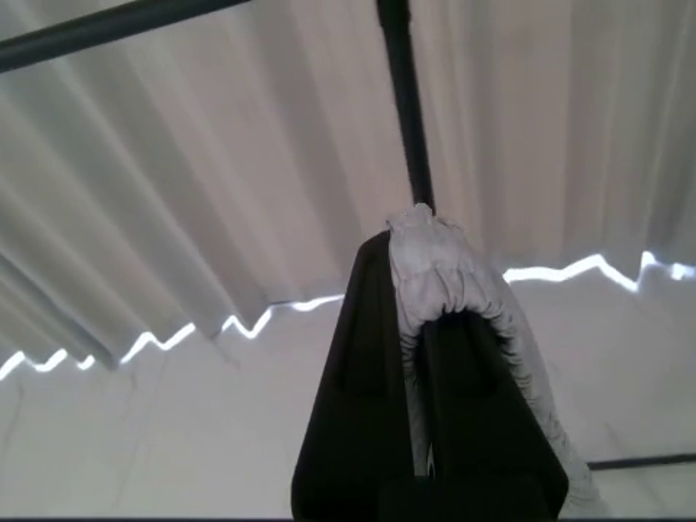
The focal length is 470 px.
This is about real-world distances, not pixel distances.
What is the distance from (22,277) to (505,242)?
1455 mm

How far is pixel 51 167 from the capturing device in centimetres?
117.7

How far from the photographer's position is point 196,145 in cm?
118.9

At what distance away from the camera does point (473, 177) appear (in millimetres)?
1210

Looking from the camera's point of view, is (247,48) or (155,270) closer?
(247,48)

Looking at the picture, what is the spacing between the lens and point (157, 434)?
4.715 ft

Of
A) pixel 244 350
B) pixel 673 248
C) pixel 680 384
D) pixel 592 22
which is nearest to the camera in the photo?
pixel 592 22

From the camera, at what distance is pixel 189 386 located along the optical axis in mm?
1533

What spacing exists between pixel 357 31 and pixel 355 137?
257 millimetres

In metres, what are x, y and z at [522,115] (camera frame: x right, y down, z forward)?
(0.426, -0.354, 1.133)

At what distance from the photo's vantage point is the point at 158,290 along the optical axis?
5.011 feet

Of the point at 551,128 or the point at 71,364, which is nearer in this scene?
the point at 551,128

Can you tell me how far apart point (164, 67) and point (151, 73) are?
36 mm

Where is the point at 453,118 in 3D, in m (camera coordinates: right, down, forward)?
(0.254, -0.342, 1.123)

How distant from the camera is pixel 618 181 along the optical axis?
1234 mm

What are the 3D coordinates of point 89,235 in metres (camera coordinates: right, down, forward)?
(-0.735, -0.072, 1.352)

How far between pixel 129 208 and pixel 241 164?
33.7cm

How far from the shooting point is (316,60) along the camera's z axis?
3.443ft

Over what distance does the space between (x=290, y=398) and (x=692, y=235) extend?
48.66 inches

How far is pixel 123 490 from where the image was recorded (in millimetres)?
1337

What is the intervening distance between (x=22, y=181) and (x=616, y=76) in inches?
57.86

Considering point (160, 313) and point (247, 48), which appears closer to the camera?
point (247, 48)

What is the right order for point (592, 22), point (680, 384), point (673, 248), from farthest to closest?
point (673, 248)
point (680, 384)
point (592, 22)
